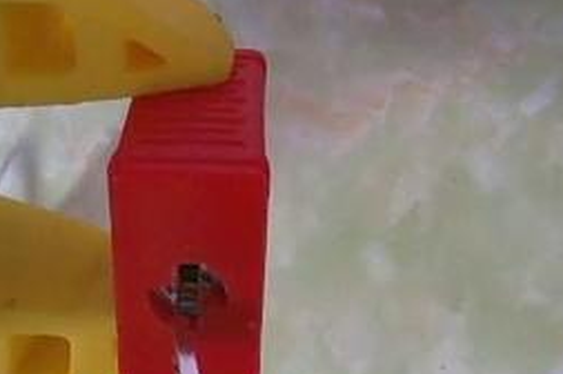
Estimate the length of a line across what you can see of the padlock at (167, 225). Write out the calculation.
Real size ≈ 2.0 cm
Endpoints: (112, 225), (268, 225)
Size in the image = 268 − 112 = 156 px
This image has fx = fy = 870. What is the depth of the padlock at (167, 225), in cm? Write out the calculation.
Distance = focal length × real size ÷ size in the image = 870 × 2.0 ÷ 156 = 11.2 cm
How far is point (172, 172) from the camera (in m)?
0.108
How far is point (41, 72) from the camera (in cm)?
12.2
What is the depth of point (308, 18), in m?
0.354
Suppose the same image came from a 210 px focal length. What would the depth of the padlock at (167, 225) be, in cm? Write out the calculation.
Distance = focal length × real size ÷ size in the image = 210 × 2.0 ÷ 156 = 2.7 cm
